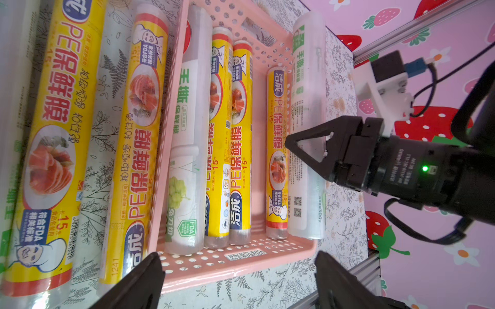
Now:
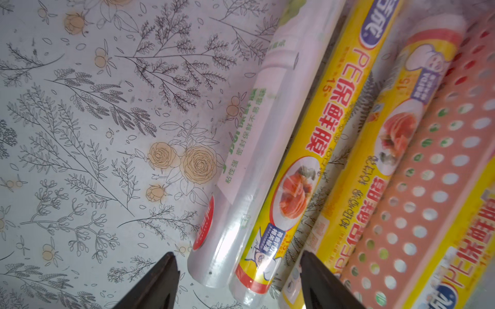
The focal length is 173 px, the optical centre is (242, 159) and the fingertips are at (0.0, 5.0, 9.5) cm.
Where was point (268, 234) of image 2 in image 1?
[26, 222]
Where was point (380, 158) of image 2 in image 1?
[134, 113]
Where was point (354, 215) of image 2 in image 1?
[129, 167]
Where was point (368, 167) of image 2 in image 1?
[128, 123]
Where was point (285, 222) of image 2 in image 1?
[44, 200]
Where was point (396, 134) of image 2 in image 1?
[139, 92]
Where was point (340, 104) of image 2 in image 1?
[66, 71]
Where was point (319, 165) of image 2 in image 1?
[66, 131]
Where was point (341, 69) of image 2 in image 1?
[55, 40]
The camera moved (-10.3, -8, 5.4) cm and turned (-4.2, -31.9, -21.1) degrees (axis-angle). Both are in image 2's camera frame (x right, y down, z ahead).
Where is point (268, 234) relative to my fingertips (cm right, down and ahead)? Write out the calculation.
Match in image 1: (26, 222)
Lens distortion: small
Corrected for the turn = (26, 222) rotated by (4.2, 31.9, 21.1) degrees = (178, 150)
Disparity in x = 178 - 268 = -90 px
Pixels from centre = 178 - 242 = -64 px
Depth = (focal length × move right - pixels from centre × move ahead) / disparity = (173 × (-10.3) - (-64) × 5.4) / (-90) = (-1781.9 - (-345.6)) / (-90) = -1436.3 / (-90) = 16.0 cm
Right of the camera ≈ 2.4 cm
Down from the camera ≈ 6.4 cm
From the fingertips = (right, down, depth) - fingertips = (2.4, 6.4, 16.0) - (0.0, 5.0, 9.5) = (2.4, 1.4, 6.5) cm
Between the fingers? no
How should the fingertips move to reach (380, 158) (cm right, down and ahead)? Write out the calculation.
Match in image 1: (134, 113)
Lens distortion: small
Corrected for the turn = (134, 113) rotated by (4.2, 31.9, 21.1) degrees = (261, 91)
Disparity in x = 261 - 380 = -119 px
Pixels from centre = 261 - 242 = 19 px
Depth = (focal length × move right - pixels from centre × move ahead) / disparity = (173 × (-10.3) - 19 × 5.4) / (-119) = (-1781.9 - 102.6) / (-119) = -1884.5 / (-119) = 15.8 cm
Right of the camera = (x - centre x) × depth / focal length = (380 - 242) × 15.8 / 173 = 12.6 cm
Down from the camera = (y - centre y) × depth / focal length = (158 - 159) × 15.8 / 173 = -0.1 cm
From the fingertips = (right, down, depth) - fingertips = (12.6, -0.1, 15.8) - (0.0, 5.0, 9.5) = (12.6, -5.1, 6.3) cm
Between the fingers? no
